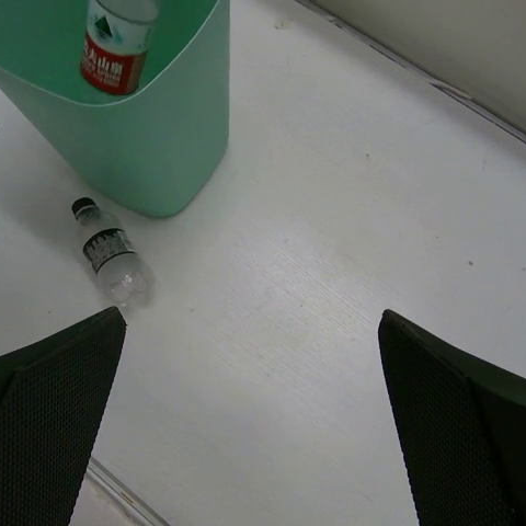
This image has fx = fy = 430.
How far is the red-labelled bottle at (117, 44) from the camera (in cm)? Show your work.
Actual size: about 6.2 cm
Endpoints: (84, 40), (147, 49)
Apparent size = sqrt((147 - 84)^2 + (49 - 40)^2) = 64 px
Distance = focal length * actual size / apparent size = 430 * 6.2 / 64 = 41.7 cm
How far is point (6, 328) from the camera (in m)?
0.529
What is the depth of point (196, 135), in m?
0.465
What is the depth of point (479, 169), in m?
0.615
